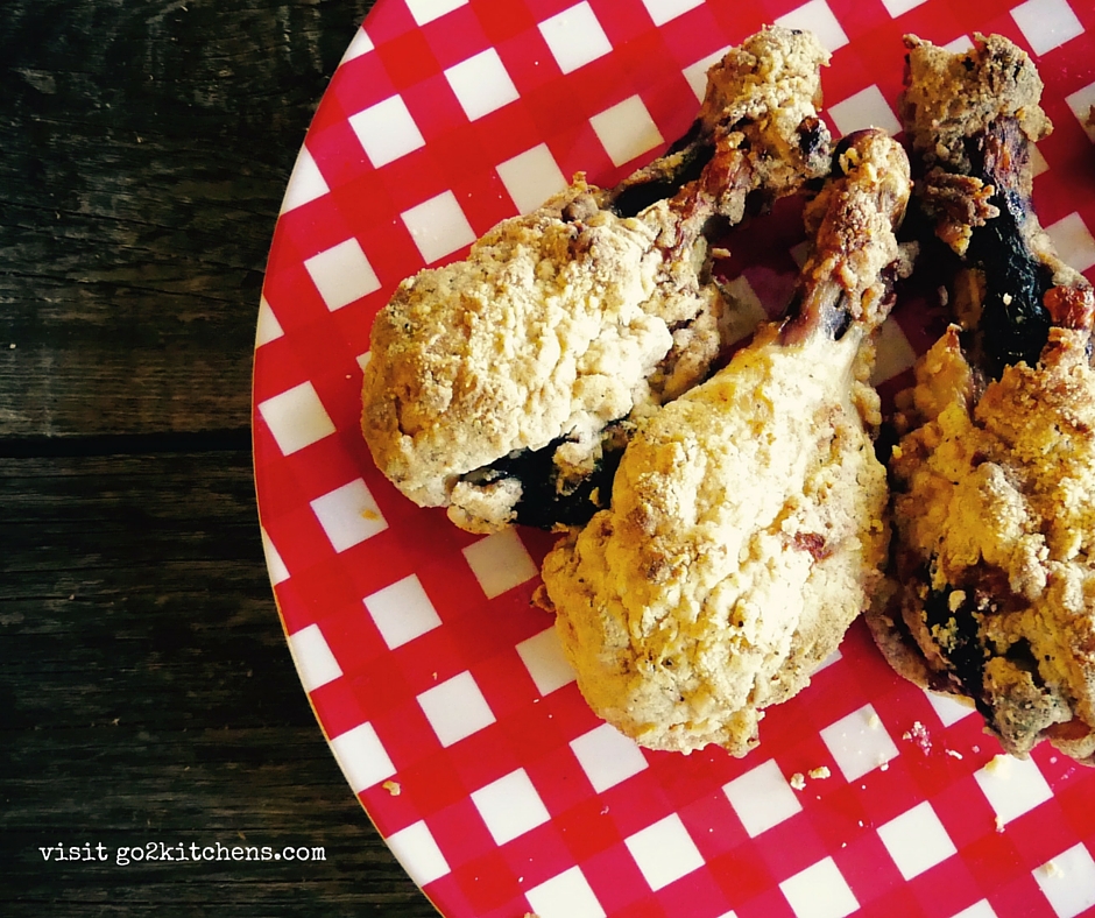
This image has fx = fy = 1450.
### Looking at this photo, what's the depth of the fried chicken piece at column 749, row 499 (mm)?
Roughly 276mm from the viewpoint.

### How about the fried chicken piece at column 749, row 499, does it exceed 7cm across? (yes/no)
no

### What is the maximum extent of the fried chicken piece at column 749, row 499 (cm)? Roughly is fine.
13cm.

